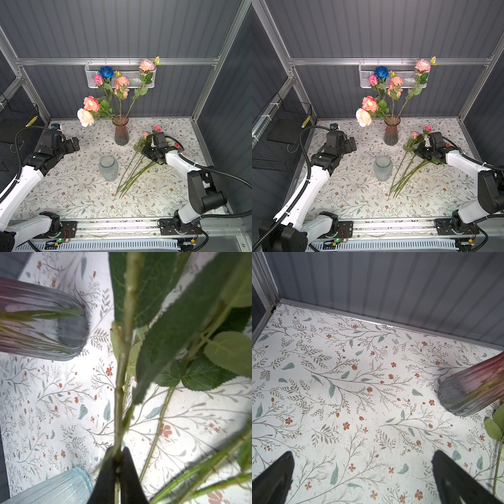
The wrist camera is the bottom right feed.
Forward gap along the approach axis between gripper tips and the pink vase at <488, 380>?
[A] 0.179 meters
[B] 0.302 meters
Answer:
A
Which side of the fingers is the pink vase at <488, 380> on, and how far over?
[A] 0.247 meters right
[B] 0.247 meters left
Answer:
A
